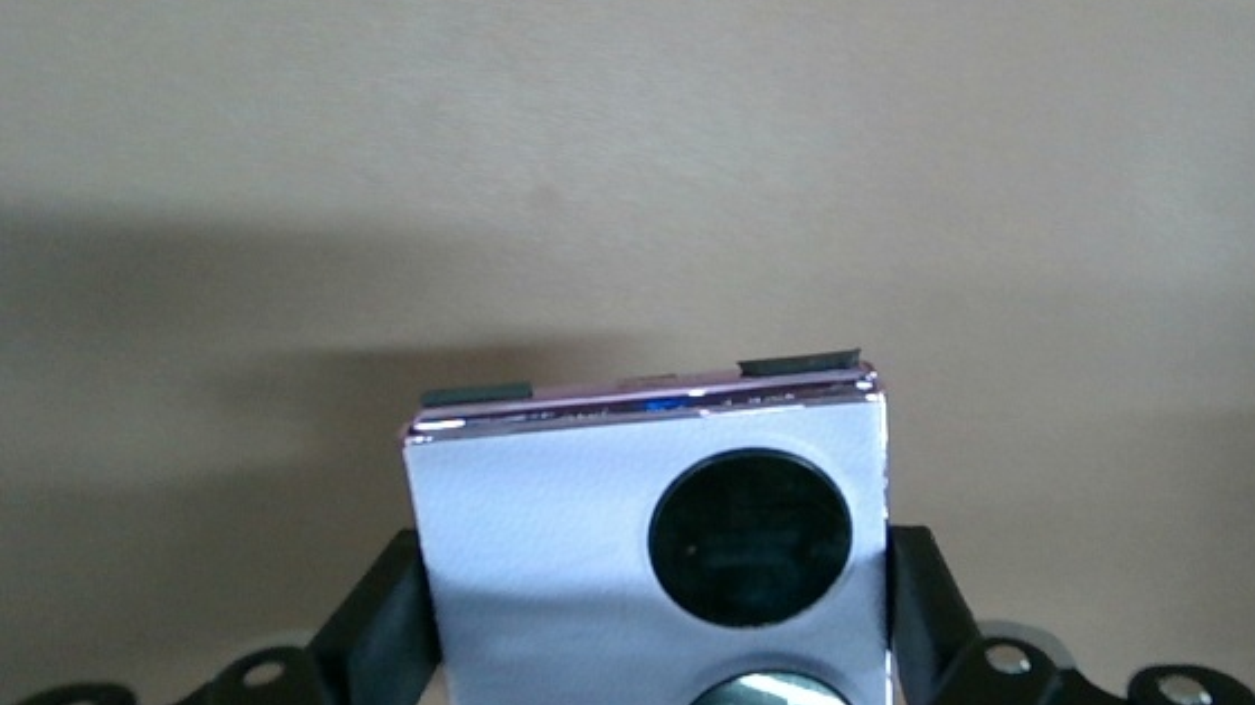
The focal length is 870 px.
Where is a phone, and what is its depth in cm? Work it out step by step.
Pixel: (654, 551)
Endpoints: (423, 560), (884, 552)
Size in pixels = sqrt((884 - 423)^2 + (560 - 552)^2) = 461 px
Real size: about 7.3 cm
Depth = focal length * real size / size in pixels = 870 * 7.3 / 461 = 13.8 cm
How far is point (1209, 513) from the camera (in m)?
0.315
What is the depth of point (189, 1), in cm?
19.7
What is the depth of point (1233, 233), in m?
0.312
